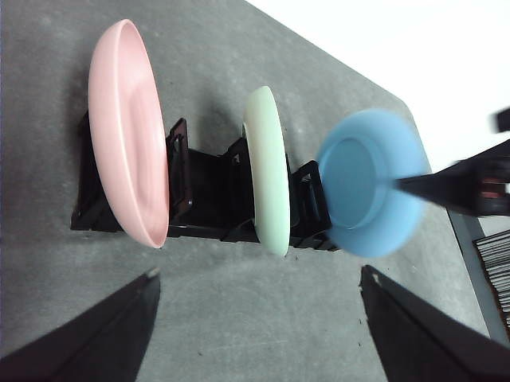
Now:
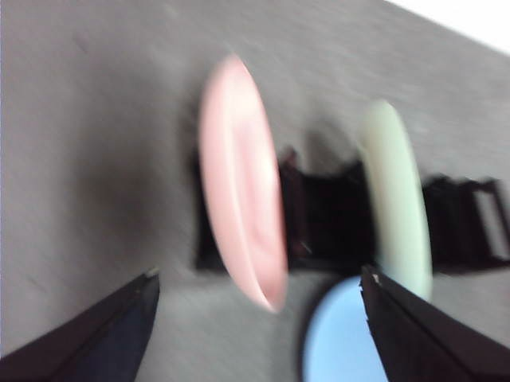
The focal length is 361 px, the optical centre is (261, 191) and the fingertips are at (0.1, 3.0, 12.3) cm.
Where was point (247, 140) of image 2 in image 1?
[137, 108]
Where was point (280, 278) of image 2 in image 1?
[162, 231]
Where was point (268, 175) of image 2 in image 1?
[156, 143]
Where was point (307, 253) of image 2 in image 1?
[190, 207]
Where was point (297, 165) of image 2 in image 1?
[184, 133]
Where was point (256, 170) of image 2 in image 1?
[144, 138]
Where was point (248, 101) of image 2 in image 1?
[140, 70]
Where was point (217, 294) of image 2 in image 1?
[97, 250]
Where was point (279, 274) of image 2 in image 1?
[162, 227]
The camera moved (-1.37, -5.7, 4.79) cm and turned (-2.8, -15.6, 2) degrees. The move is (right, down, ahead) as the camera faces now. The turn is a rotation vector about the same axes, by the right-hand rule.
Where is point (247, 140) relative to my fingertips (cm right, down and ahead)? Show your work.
In image 1: (137, 108)
Lens distortion: small
Without the rotation = (137, 108) rotated by (2.8, 15.6, -2) degrees = (236, 97)
Parallax in y = 97 − 140 = -43 px
Pixels from centre = 97 − 191 = -94 px
Depth = (focal length × move down − pixels from centre × move ahead) ÷ parallax = (361 × (-5.7) − (-94) × 4.79) ÷ (-43) = (-2057.7 − (-450.26)) ÷ (-43) = -1607.44 ÷ (-43) = 37.4 cm
Right of the camera = (x − centre x) × depth ÷ focal length = (247 − 261) × 37.4 ÷ 361 = -1.5 cm
Down from the camera = (y − centre y) × depth ÷ focal length = (140 − 191) × 37.4 ÷ 361 = -5.3 cm
Offset = (right, down, depth) − fingertips = (-1.5, -5.3, 37.4) − (0.1, 3.0, 12.3) = (-1.6, -8.3, 25.1) cm
Between the fingers? no
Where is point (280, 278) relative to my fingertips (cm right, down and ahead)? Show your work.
In image 1: (162, 231)
Lens distortion: small
Without the rotation = (162, 231) rotated by (2.8, 15.6, -2) degrees = (264, 214)
Parallax in y = 214 − 278 = -64 px
Pixels from centre = 214 − 191 = 23 px
Depth = (focal length × move down − pixels from centre × move ahead) ÷ parallax = (361 × (-5.7) − 23 × 4.79) ÷ (-64) = (-2057.7 − 110.17) ÷ (-64) = -2167.87 ÷ (-64) = 33.9 cm
Right of the camera = (x − centre x) × depth ÷ focal length = (280 − 261) × 33.9 ÷ 361 = 1.8 cm
Down from the camera = (y − centre y) × depth ÷ focal length = (278 − 191) × 33.9 ÷ 361 = 8.2 cm
Offset = (right, down, depth) − fingertips = (1.8, 8.2, 33.9) − (0.1, 3.0, 12.3) = (1.7, 5.2, 21.6) cm
Between the fingers? no
